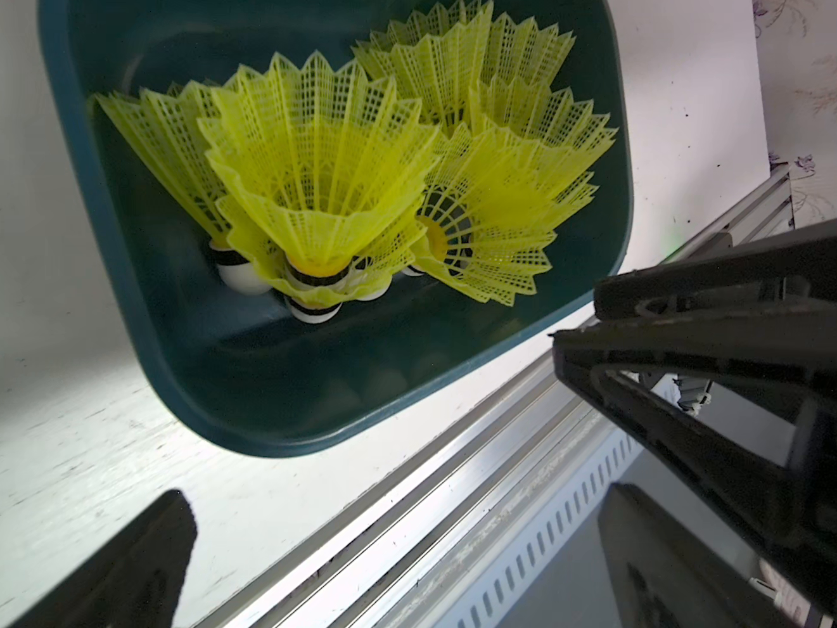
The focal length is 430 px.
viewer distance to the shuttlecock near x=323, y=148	15 centimeters
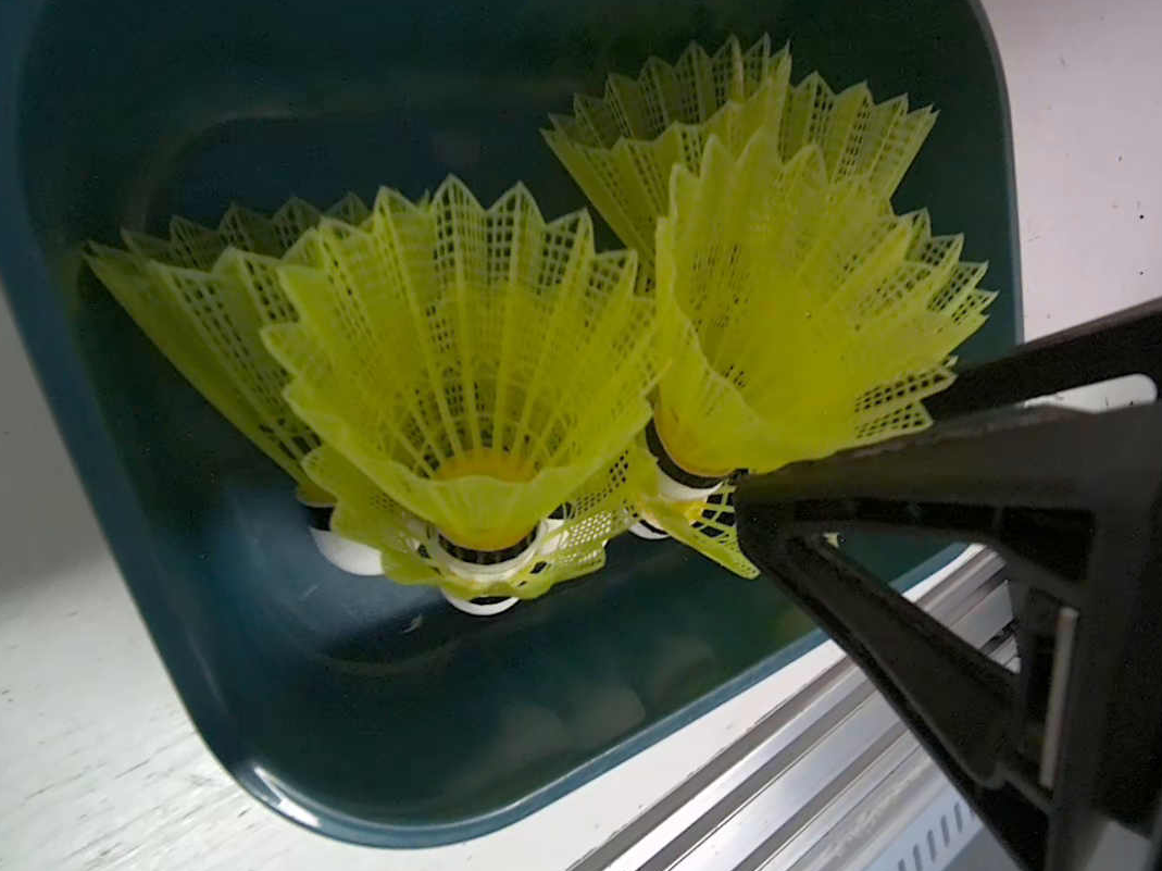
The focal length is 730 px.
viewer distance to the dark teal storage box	15 centimeters
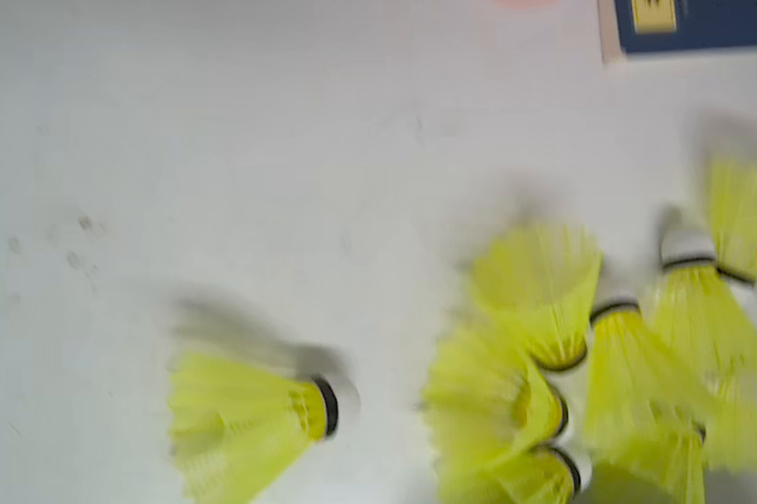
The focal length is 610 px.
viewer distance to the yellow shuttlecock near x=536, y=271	29 centimeters
